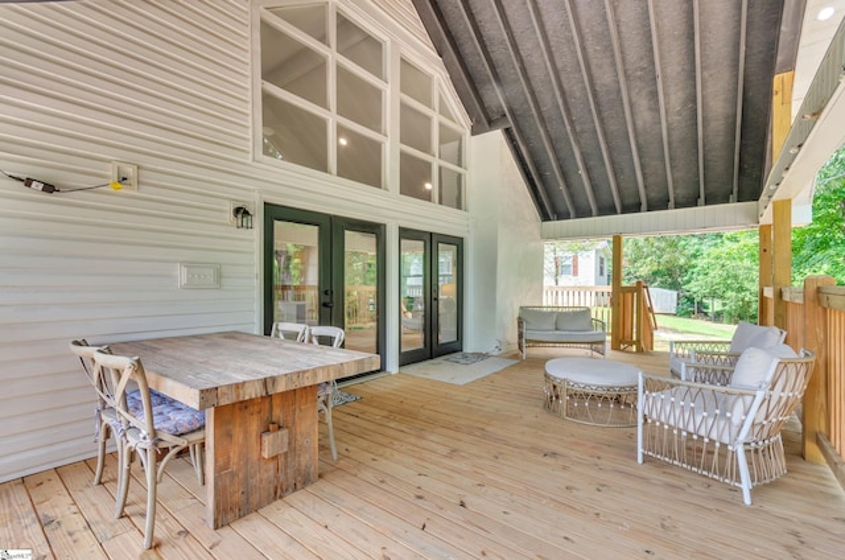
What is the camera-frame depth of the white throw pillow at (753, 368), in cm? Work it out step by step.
Edges: (761, 349), (745, 389)
True span parallel to the image plane ≈ 27.0 cm
Span in the image = √((761 − 745)² + (389 − 349)²) = 43 px
Focal length ≈ 360 px
Distance from the camera = focal length × true span ÷ span in the image = 360 × 27.0 ÷ 43 = 226.0 cm
